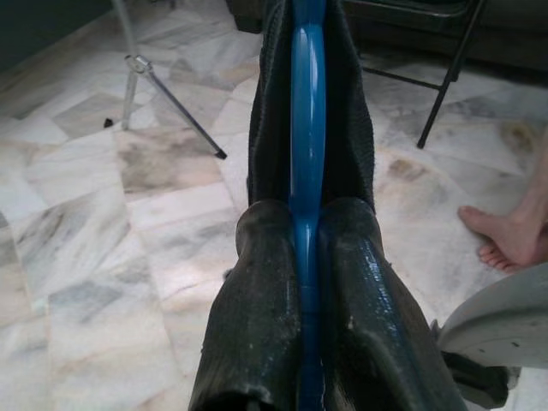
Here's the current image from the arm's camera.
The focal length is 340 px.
**The point at (202,102) — depth? (in centimetres)**
approx. 118.1 cm

**The point at (422,164) — depth? (in centimetres)**
approx. 100.2 cm

**The point at (270,271) — depth? (in centimetres)**
approx. 6.4 cm

**The point at (450,155) — depth? (in centimetres)**
approx. 101.7 cm

**The point at (445,123) — depth? (in centimetres)**
approx. 110.0 cm

**The point at (194,226) — depth? (in centimetres)**
approx. 89.5 cm

**At what distance from the camera does the point at (194,320) appear? (in centimetres)**
approx. 76.0 cm

